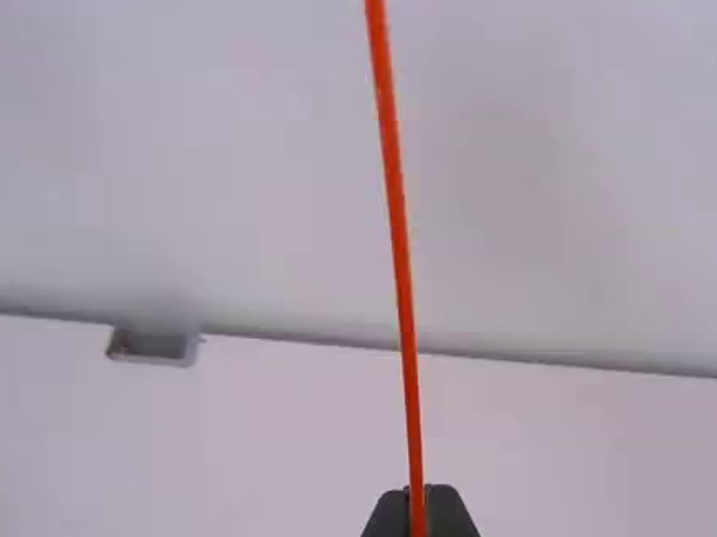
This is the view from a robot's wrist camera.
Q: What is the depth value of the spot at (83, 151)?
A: about 42.1 cm
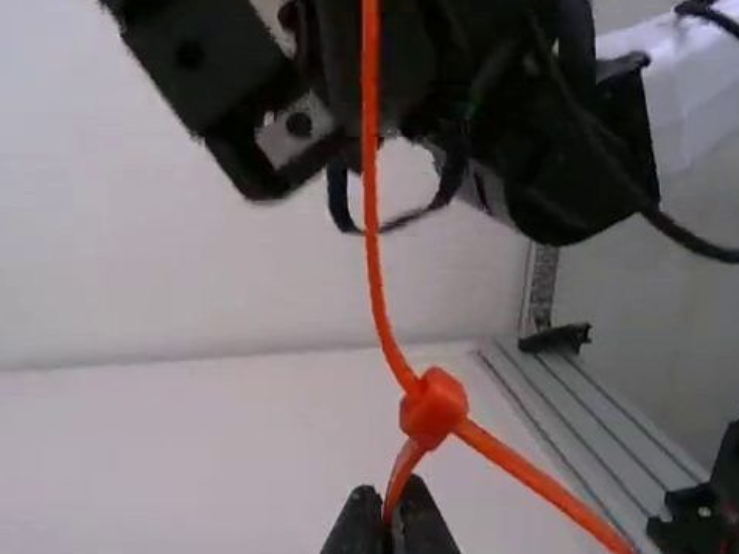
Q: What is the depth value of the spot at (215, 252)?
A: about 84.6 cm
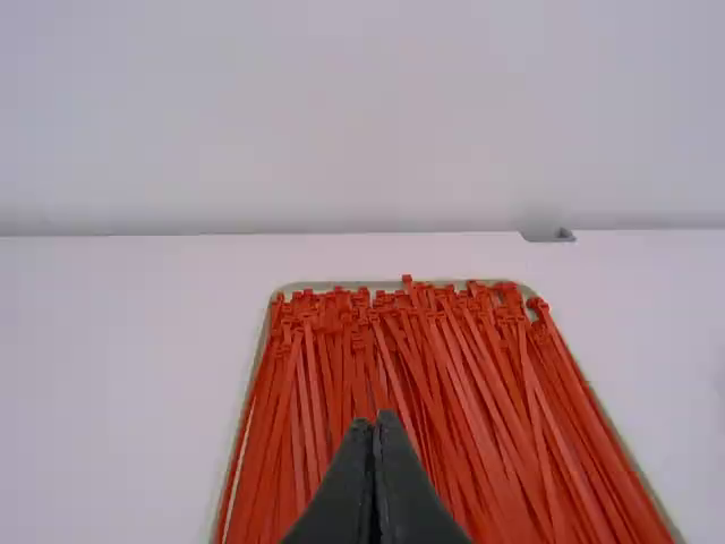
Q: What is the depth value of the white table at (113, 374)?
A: about 35.1 cm
